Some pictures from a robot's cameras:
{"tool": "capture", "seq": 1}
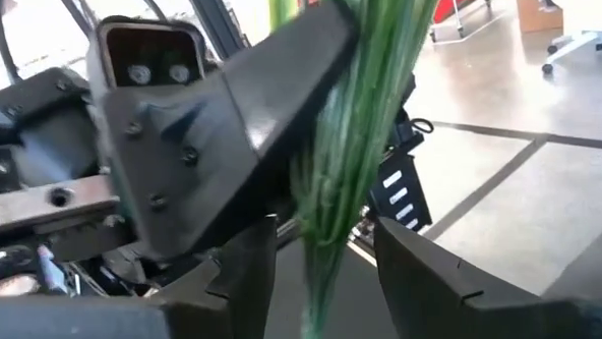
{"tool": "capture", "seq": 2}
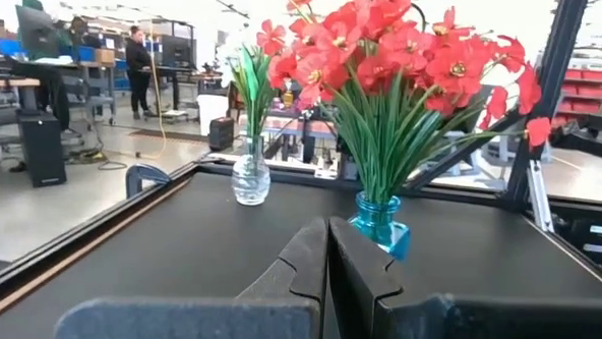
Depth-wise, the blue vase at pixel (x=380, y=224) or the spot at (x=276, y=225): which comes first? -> the blue vase at pixel (x=380, y=224)
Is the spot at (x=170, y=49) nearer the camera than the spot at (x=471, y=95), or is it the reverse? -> the spot at (x=471, y=95)
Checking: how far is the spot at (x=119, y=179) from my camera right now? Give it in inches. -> 130.7 inches
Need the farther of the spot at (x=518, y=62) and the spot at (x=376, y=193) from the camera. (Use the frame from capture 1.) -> the spot at (x=518, y=62)
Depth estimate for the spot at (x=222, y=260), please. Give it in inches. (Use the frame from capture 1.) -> 2.8 inches
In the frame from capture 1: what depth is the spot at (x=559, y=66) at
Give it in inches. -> 96.9 inches
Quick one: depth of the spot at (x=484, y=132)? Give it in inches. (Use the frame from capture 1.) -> 85.1 inches
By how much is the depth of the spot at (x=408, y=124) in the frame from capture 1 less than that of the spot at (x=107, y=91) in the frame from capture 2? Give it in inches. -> 151.0 inches
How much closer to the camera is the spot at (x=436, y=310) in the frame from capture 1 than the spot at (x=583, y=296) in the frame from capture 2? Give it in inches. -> 14.0 inches
